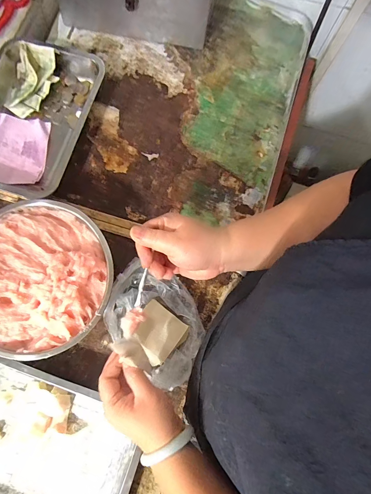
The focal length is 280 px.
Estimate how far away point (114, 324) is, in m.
0.44
